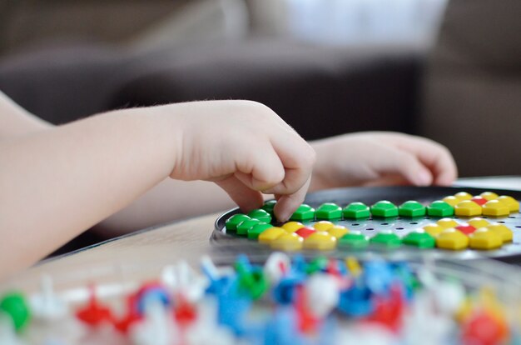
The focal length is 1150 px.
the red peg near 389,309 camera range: 523 millimeters.
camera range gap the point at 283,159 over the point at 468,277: 180 millimeters.
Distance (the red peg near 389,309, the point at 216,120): 220 millimeters.
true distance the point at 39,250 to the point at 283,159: 160 millimeters.
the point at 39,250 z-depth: 677 millimeters.
